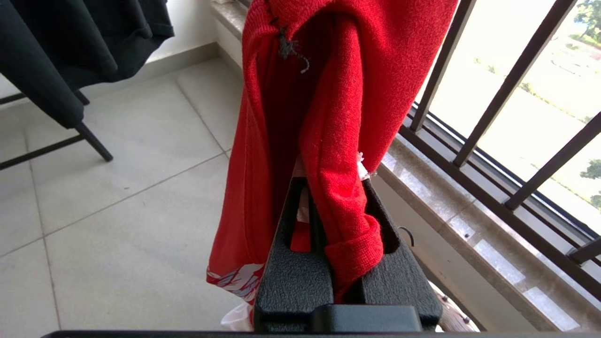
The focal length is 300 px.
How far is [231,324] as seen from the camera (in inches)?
20.42

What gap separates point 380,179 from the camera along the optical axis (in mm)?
816
